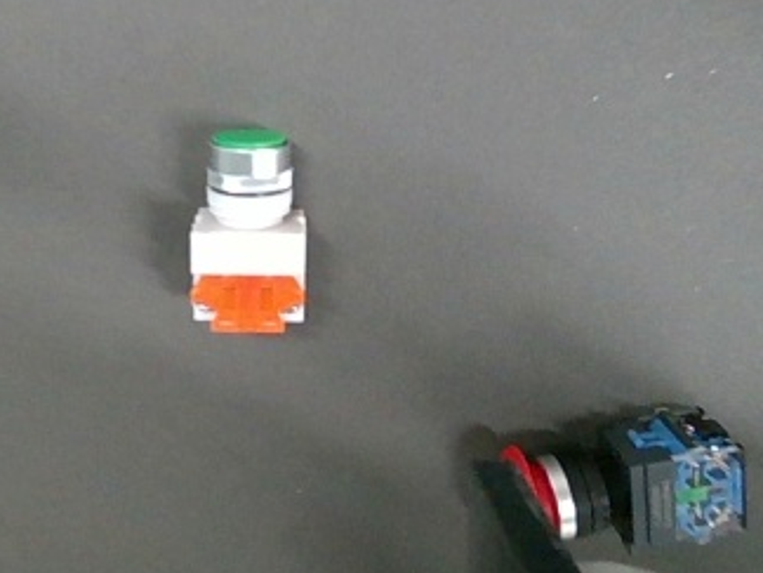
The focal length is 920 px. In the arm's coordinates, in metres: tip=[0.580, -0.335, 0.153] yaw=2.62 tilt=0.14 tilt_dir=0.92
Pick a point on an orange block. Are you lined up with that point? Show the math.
Orange block: pixel (243, 303)
Where the gripper would land: (238, 280)
Offset right in the image: about 0.002 m
Offset up in the image: about -0.007 m
Image right, in the arm's axes = (cos(yaw), sin(yaw)) = (cos(2.62), sin(2.62)) = (-0.867, 0.498)
Image up, in the arm's axes = (-sin(yaw), cos(yaw)) = (-0.498, -0.867)
Move = offset right * image right + offset up * image up = 0.002 * (-0.867, 0.498) + (-0.007) * (-0.498, -0.867) = (0.002, 0.007) m
Goal = tip + move = (0.580, -0.335) + (0.002, 0.007) = (0.582, -0.328) m
Distance to move = sqrt(0.002^2 + 0.007^2) = 0.007 m
Lined up (within 0.02 m)? 0.007 < 0.02, so yes
